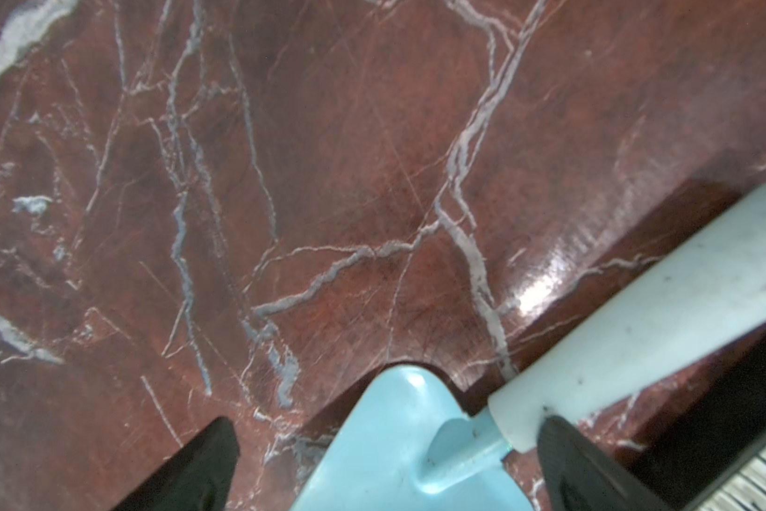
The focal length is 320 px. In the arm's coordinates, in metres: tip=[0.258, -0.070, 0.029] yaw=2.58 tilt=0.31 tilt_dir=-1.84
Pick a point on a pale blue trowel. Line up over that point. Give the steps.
Pale blue trowel: pixel (410, 474)
Where the gripper would land: (392, 393)
Error right in the image ≈ 0.007 m
Error up in the image ≈ -0.030 m
Image right, in the arm's axes = (cos(yaw), sin(yaw)) = (cos(2.58), sin(2.58)) = (-0.846, 0.533)
Image up, in the arm's axes = (-sin(yaw), cos(yaw)) = (-0.533, -0.846)
Move = error right × image right + error up × image up = 0.007 × (-0.846, 0.533) + (-0.030) × (-0.533, -0.846) = (0.010, 0.029) m
New position = tip + move = (0.258, -0.070) + (0.010, 0.029) = (0.268, -0.041) m
Distance to move = √(0.010² + 0.029²) = 0.031 m
Already lined up (within 0.02 m)? 0.031 ≥ 0.02, so no
